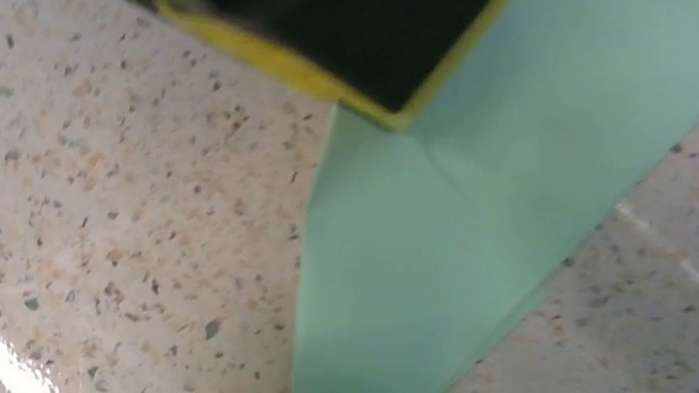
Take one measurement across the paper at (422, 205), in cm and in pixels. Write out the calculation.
True size ≈ 7.2 cm
Edge pixels: (332, 123), (530, 303)
Apparent size = √((530 - 332)² + (303 - 123)²) = 268 px
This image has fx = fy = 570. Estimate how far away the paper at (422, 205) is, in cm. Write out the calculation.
Distance = focal length × true size / apparent size = 570 × 7.2 / 268 = 15.3 cm
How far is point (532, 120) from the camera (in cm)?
16.1
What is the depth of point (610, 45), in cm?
16.5
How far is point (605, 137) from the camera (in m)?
0.16
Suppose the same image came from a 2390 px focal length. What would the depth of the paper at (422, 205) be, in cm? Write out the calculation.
Distance = focal length × true size / apparent size = 2390 × 7.2 / 268 = 64.2 cm
